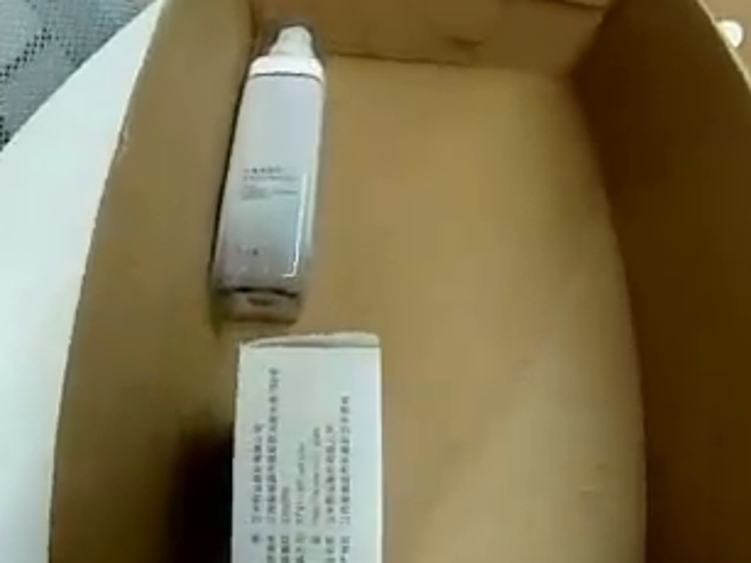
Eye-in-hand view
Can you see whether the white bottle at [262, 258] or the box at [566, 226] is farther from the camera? The box, by depth.
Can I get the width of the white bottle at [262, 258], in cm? The white bottle at [262, 258]: about 2.7 centimeters.
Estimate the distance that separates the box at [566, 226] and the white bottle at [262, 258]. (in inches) It comes to 4.5 inches.
